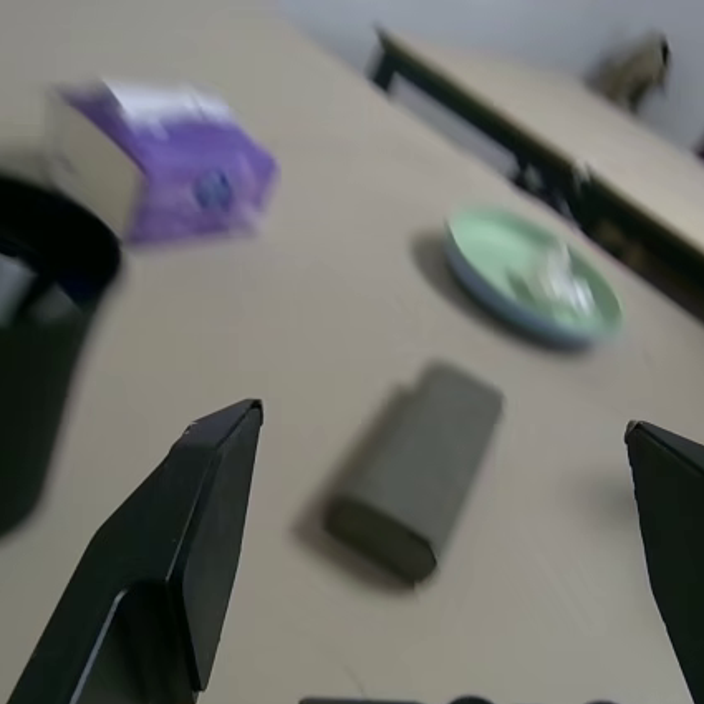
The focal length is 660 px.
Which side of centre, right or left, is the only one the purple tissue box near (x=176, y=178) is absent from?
Right

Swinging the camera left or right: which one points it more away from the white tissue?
Right

